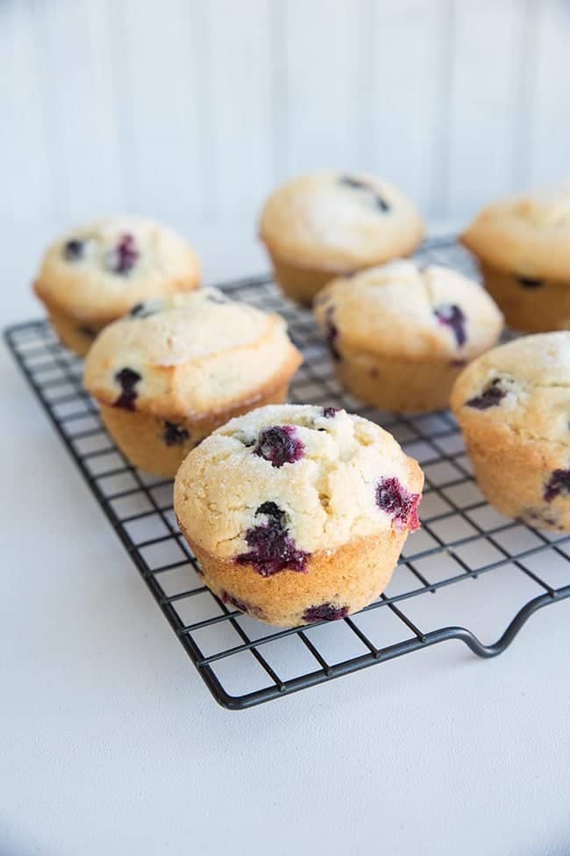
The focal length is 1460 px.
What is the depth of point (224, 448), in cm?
47.1
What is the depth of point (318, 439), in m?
0.465
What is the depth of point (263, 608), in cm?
45.6
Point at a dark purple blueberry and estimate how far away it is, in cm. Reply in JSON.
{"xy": [272, 544], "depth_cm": 44.3}
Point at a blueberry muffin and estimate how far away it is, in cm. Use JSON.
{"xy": [297, 512], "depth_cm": 44.5}
